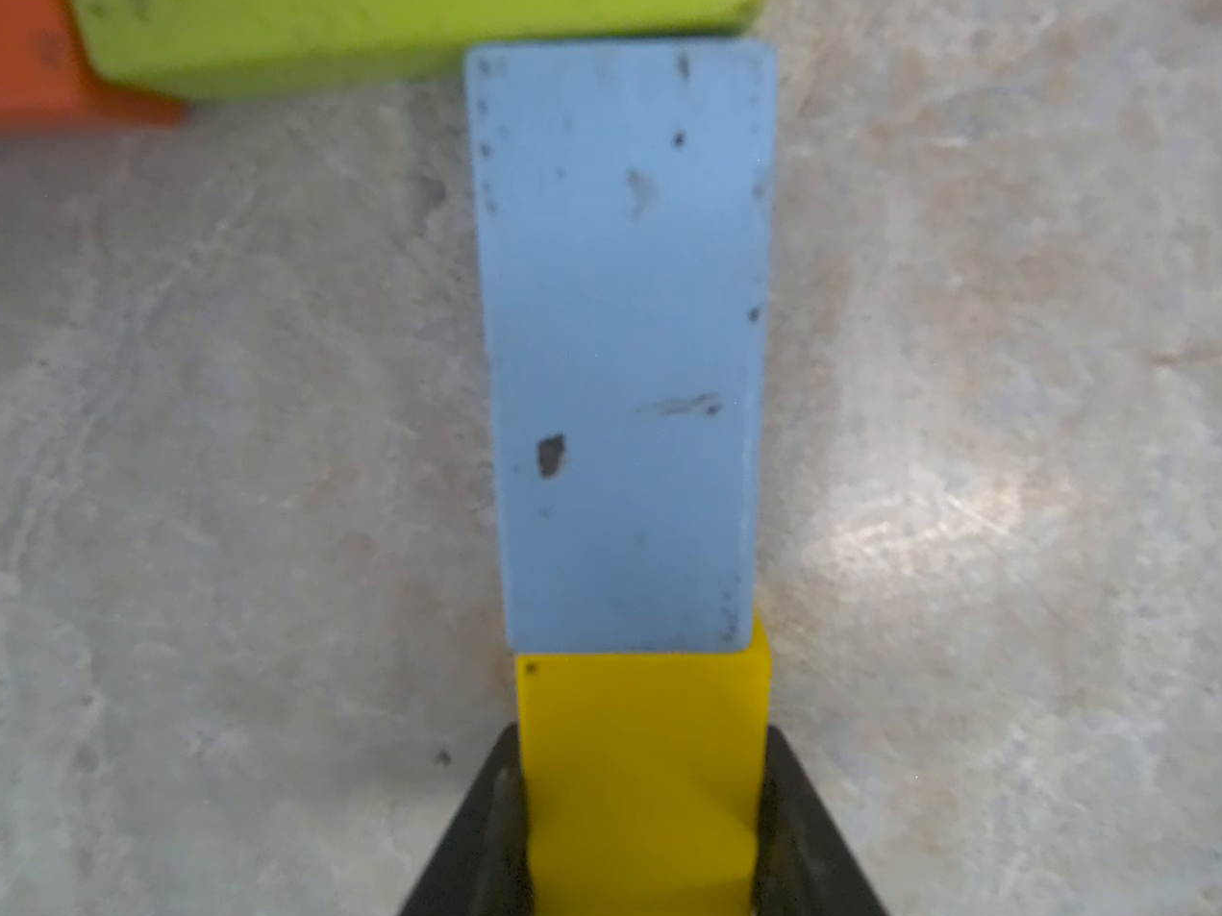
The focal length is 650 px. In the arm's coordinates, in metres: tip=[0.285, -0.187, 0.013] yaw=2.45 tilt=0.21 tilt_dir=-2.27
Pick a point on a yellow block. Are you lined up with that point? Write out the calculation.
Yellow block: pixel (638, 845)
Going straight down, the gripper lands at: (643, 750)
Offset right in the picture ≈ -0.001 m
Offset up in the picture ≈ 0.000 m
Picture right, in the arm's axes = (cos(yaw), sin(yaw)) = (cos(2.45), sin(2.45)) = (-0.770, 0.638)
Picture up, in the arm's axes = (-sin(yaw), cos(yaw)) = (-0.638, -0.770)
Move = offset right × picture right + offset up × picture up = -0.001 × (-0.770, 0.638) + 0.000 × (-0.638, -0.770) = (0.001, -0.001) m
Target = tip + move = (0.285, -0.187) + (0.001, -0.001) = (0.286, -0.188) m
Length of the move = √(0.001² + (-0.001)²) = 0.001 m
Lined up (within 0.02 m)? 0.001 < 0.02, so yes
